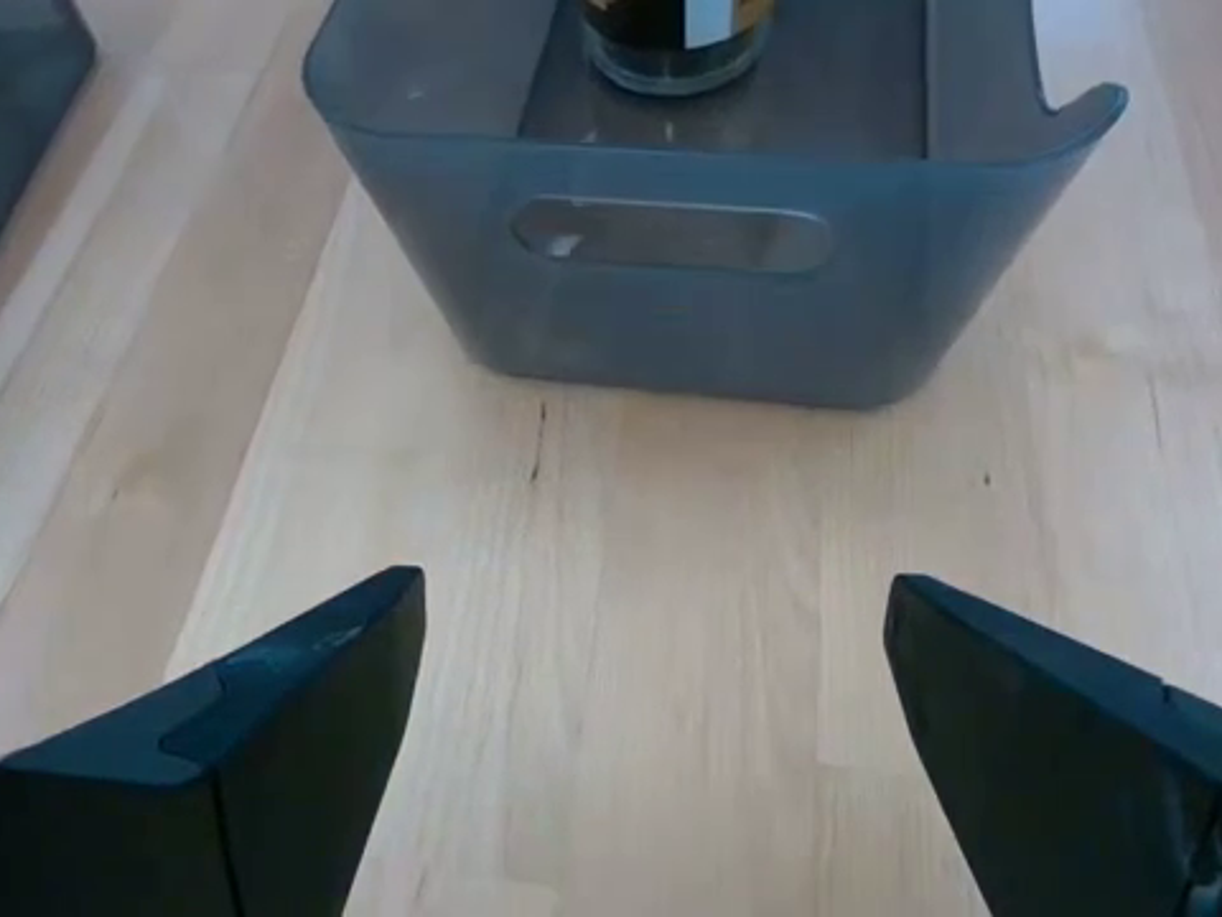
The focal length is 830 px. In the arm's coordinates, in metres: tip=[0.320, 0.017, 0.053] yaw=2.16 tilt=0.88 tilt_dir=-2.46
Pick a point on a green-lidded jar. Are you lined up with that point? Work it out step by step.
Green-lidded jar: at (668, 47)
Spot straight below the gripper: (665, 723)
Gap right in the picture ~ 0.010 m
Gap up in the picture ~ 0.179 m
Picture right, in the arm's axes = (cos(yaw), sin(yaw)) = (cos(2.16), sin(2.16)) = (-0.556, 0.831)
Picture up, in the arm's axes = (-sin(yaw), cos(yaw)) = (-0.831, -0.556)
Move = gap right * picture right + gap up * picture up = 0.010 * (-0.556, 0.831) + 0.179 * (-0.831, -0.556) = (-0.154, -0.091) m
Target = tip + move = (0.320, 0.017) + (-0.154, -0.091) = (0.166, -0.074) m
Distance to move = sqrt((-0.154)**2 + (-0.091)**2) = 0.179 m
Lined up (within 0.02 m)? 0.179 >= 0.02, so no
